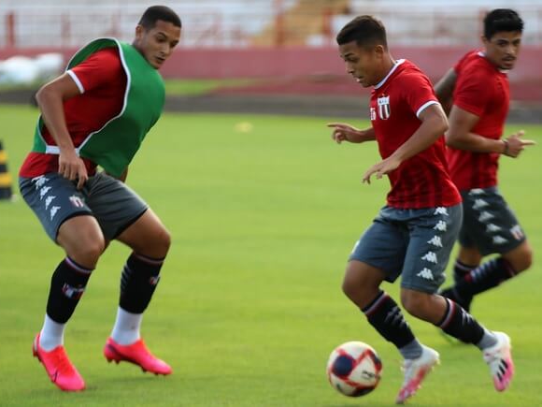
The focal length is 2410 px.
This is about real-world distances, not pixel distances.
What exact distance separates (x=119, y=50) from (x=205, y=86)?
212ft

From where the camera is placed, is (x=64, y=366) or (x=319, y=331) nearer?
(x=64, y=366)

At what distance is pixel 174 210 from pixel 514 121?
28545mm

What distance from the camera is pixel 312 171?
39.5 m

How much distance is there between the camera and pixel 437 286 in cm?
1361

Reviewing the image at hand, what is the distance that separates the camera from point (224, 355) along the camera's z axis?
1630 centimetres

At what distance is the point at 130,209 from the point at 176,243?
11.1 metres

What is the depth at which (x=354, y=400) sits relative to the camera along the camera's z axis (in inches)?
552

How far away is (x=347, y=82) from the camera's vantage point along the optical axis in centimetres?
7456

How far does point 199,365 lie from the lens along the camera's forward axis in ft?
51.7

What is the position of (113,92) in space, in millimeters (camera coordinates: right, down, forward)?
(-953, -673, 14602)

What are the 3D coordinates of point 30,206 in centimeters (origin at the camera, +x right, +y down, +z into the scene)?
(-148, 2, 1482)

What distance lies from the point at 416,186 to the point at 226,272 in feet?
29.6

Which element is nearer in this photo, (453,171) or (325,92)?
(453,171)

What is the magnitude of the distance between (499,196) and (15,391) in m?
4.25

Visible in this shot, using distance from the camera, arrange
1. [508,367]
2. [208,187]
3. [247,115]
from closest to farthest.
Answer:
[508,367], [208,187], [247,115]

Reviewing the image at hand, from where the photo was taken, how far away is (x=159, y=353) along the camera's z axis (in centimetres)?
1652

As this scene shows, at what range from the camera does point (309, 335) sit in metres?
17.5

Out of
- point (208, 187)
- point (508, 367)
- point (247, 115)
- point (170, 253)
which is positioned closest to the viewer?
point (508, 367)

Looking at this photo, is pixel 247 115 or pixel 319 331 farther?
pixel 247 115

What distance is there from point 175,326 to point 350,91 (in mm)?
55507

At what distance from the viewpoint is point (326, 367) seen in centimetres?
1506

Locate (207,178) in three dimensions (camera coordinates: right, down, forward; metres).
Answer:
(-0.99, -0.40, 38.06)
